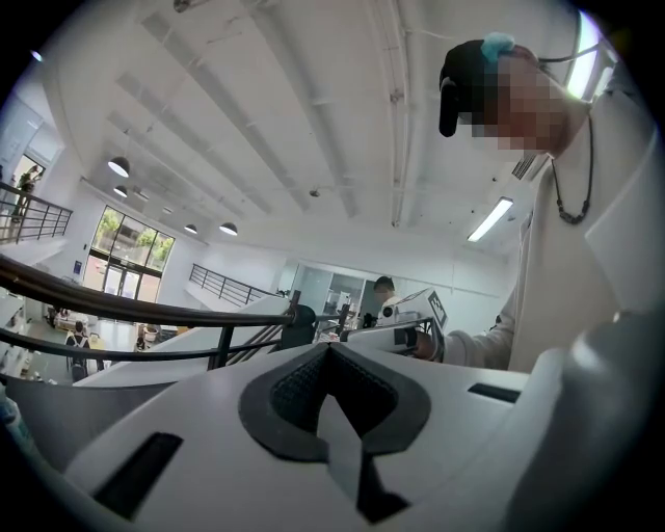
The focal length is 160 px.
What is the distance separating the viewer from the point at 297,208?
14.618 ft

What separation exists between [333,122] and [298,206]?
2595 mm

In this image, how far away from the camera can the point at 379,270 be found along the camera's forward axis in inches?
140.82

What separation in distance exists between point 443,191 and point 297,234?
3.799 meters

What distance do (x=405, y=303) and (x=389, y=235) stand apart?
3.821 meters

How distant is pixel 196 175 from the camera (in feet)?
11.229

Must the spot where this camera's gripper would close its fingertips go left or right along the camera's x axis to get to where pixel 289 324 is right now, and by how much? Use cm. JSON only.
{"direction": "left", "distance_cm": 31.0}

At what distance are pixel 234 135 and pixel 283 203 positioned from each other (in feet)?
7.484

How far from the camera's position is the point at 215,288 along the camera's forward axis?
5003mm

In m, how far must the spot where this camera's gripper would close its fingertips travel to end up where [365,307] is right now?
5.301

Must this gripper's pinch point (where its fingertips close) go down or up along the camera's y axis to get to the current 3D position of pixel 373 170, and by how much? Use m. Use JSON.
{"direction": "up", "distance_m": 1.809}

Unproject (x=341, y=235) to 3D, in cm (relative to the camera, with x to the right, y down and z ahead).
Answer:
(29.0, -79.4, 413.6)

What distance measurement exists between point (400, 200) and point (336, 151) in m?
1.509

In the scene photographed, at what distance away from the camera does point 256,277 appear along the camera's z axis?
476.1 cm

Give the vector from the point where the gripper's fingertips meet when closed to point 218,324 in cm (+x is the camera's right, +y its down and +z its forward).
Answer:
(-59.4, 26.1, 58.0)

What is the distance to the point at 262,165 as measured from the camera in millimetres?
3119

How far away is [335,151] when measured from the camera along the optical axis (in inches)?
96.20

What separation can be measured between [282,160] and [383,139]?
86.13 inches

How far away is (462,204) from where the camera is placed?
7.694 ft

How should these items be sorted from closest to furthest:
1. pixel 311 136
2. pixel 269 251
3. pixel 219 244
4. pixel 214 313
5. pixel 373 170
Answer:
pixel 214 313 < pixel 311 136 < pixel 373 170 < pixel 269 251 < pixel 219 244

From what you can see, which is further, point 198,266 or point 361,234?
point 198,266

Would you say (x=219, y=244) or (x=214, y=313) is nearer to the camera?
(x=214, y=313)

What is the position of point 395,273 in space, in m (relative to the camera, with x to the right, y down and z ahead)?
(1.493, 0.206, 3.442)

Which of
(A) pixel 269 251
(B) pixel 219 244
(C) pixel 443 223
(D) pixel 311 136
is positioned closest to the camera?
(D) pixel 311 136

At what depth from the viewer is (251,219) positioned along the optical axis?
546.8 cm

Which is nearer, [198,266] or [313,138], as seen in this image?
[313,138]

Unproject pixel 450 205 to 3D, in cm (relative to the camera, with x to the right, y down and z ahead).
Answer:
(234.9, -117.2, 251.7)
